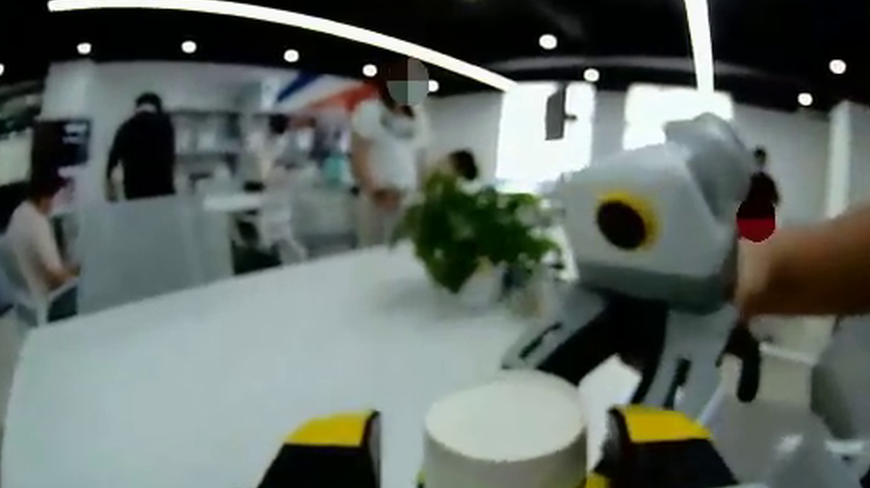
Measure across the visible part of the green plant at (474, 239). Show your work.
Actual size: about 33.8 cm
Edges: (401, 221), (546, 257)
Size in pixels = sqrt((546 - 401)^2 + (257 - 221)^2) = 149 px
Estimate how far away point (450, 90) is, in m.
6.55
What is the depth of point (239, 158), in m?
4.09
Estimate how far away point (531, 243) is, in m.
0.83
